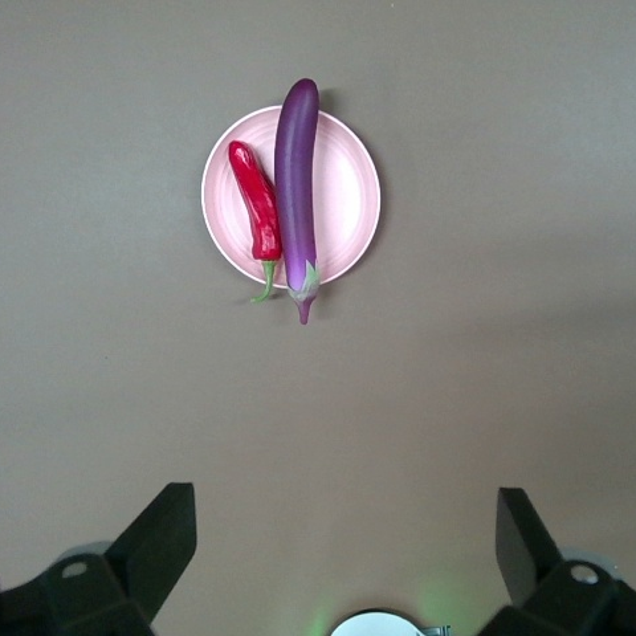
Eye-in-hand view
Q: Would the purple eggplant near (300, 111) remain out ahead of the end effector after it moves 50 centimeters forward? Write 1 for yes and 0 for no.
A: 0
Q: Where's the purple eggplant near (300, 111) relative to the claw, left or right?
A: Left
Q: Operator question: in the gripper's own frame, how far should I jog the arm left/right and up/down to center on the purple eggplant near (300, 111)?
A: 6.8 centimeters left, then 24.0 centimeters up
